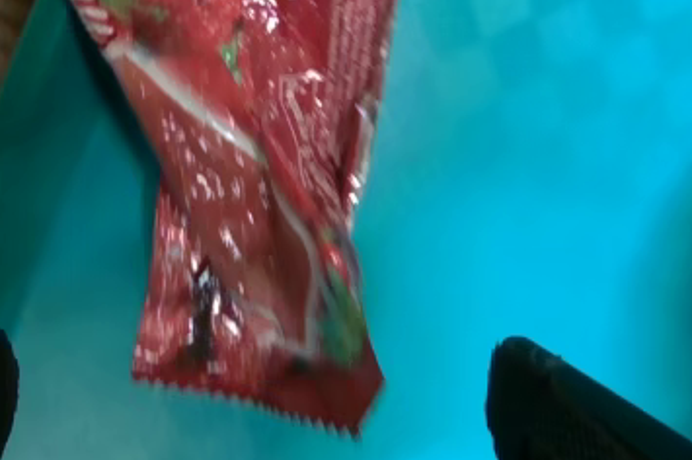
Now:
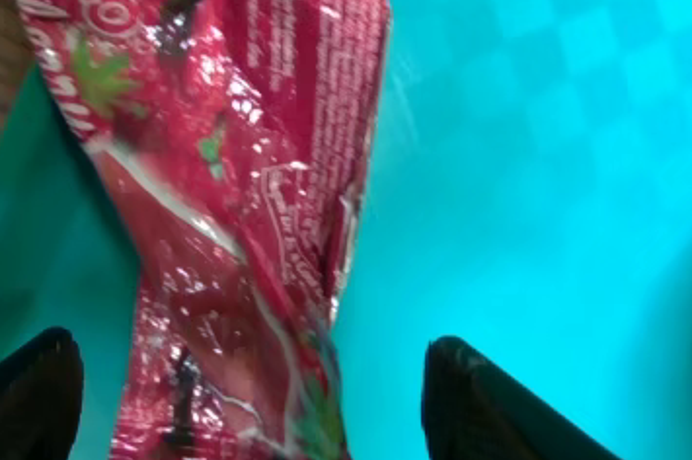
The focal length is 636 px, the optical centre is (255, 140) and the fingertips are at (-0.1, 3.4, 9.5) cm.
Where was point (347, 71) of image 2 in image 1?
out of view
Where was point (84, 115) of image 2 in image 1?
[103, 19]
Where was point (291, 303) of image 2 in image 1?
[312, 203]
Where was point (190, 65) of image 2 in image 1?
out of view
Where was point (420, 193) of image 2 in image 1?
[432, 111]
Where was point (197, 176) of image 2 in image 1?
[218, 79]
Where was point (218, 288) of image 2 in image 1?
[239, 193]
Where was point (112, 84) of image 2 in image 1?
out of view
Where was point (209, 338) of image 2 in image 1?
[229, 244]
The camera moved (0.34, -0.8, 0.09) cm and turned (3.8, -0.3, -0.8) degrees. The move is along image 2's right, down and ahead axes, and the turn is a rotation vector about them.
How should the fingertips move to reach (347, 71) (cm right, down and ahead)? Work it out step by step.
Match in image 1: out of view, so can't triangulate
Estimated depth ~ 9.7 cm
Right of the camera = (x - centre x) * depth / focal length = (347 - 255) * 9.7 / 636 = 1.4 cm
Down from the camera = (y - centre y) * depth / focal length = (71 - 140) * 9.7 / 636 = -1.1 cm
Offset = (right, down, depth) - fingertips = (1.4, -1.1, 9.7) - (-0.1, 3.4, 9.5) = (1.5, -4.5, 0.2) cm
Between the fingers? no
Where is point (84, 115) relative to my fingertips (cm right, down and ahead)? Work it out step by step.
Match in image 1: (103, 19)
Lens distortion: small
With the camera's turn undone = (103, 19) rotated by (-3.8, 0.3, 0.8) degrees = (109, 60)
Parallax in y = 60 - 115 = -55 px
Pixels from centre = 60 - 140 = -80 px
Depth = (focal length * move down - pixels from centre * move ahead) / parallax = (636 * (-0.8) - (-80) * 0.09) / (-55) = (-508.8 - (-7.2)) / (-55) = -501.6 / (-55) = 9.1 cm
Right of the camera = (x - centre x) * depth / focal length = (84 - 255) * 9.1 / 636 = -2.4 cm
Down from the camera = (y - centre y) * depth / focal length = (115 - 140) * 9.1 / 636 = -0.4 cm
Offset = (right, down, depth) - fingertips = (-2.4, -0.4, 9.1) - (-0.1, 3.4, 9.5) = (-2.3, -3.8, -0.4) cm
Between the fingers? no
